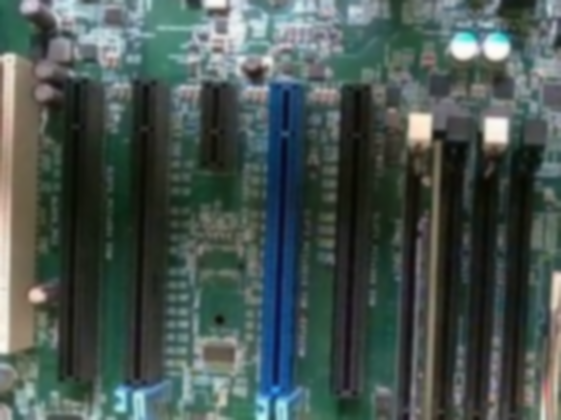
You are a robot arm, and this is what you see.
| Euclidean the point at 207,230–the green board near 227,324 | 1 inch. |
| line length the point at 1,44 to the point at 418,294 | 6 inches. |
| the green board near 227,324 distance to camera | 8 inches. |
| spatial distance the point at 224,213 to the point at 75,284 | 2 inches. |
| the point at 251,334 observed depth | 8 inches. |
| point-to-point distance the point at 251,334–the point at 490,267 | 3 inches. |
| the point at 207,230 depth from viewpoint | 8 inches. |
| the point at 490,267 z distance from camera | 7 inches. |
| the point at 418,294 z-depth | 8 inches. |
